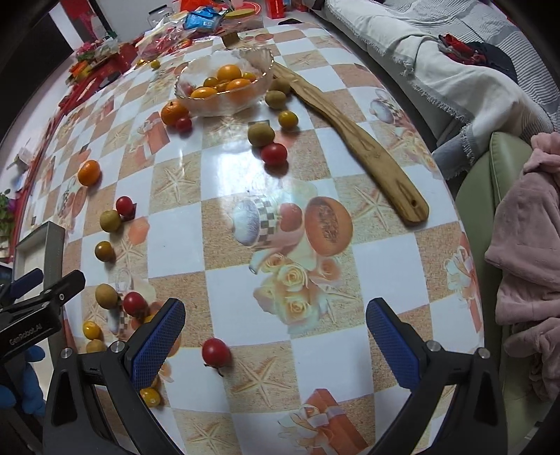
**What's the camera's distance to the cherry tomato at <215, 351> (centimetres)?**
14

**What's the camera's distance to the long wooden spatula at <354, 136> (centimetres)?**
19

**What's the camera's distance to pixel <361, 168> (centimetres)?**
19

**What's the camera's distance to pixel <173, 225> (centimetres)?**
19

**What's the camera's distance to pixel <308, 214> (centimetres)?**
18

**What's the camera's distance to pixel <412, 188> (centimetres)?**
17

